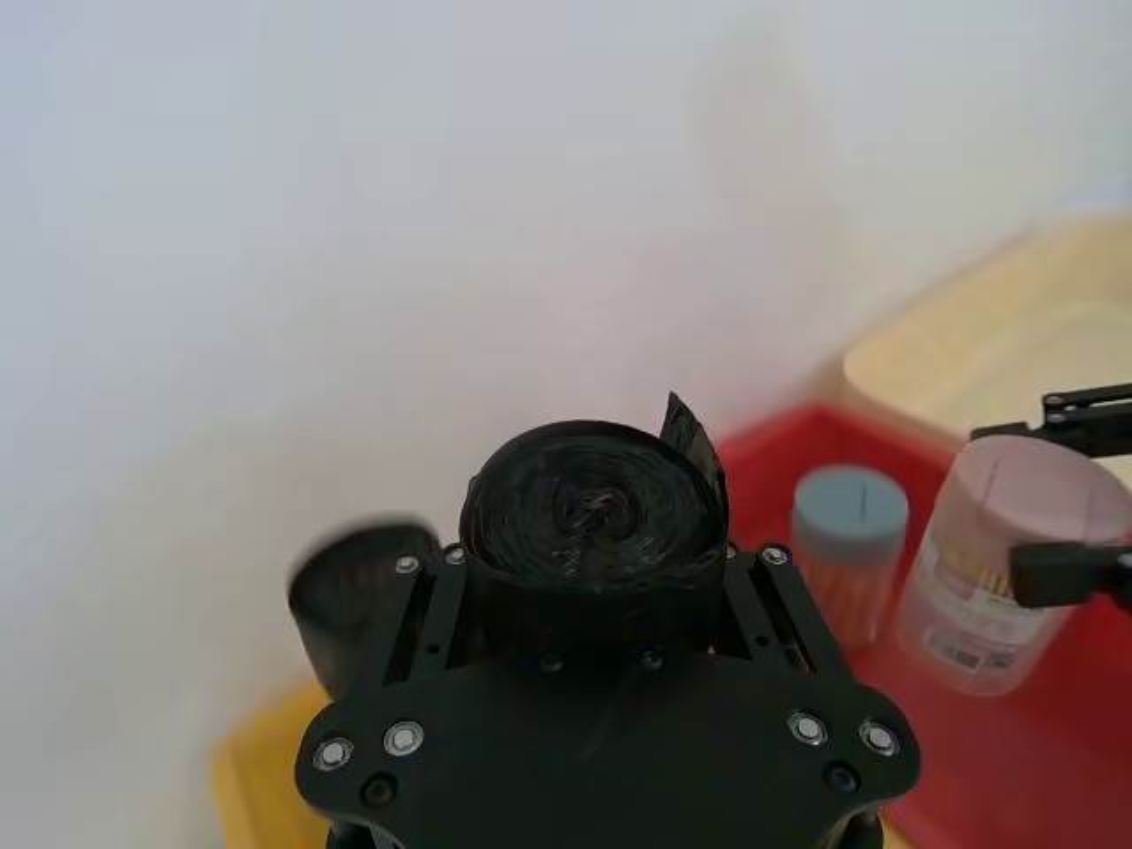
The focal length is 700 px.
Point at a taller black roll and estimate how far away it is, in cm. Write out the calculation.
Location: (591, 520)
Opposite edges: (460, 530), (727, 520)
Size in the image = sqrt((727 - 460)^2 + (530 - 520)^2) = 267 px
Actual size ≈ 5.2 cm
Distance from the camera = focal length * actual size / size in the image = 700 * 5.2 / 267 = 13.6 cm
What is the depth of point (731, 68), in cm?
32.4
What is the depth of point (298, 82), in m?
0.21
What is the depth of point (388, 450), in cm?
27.5
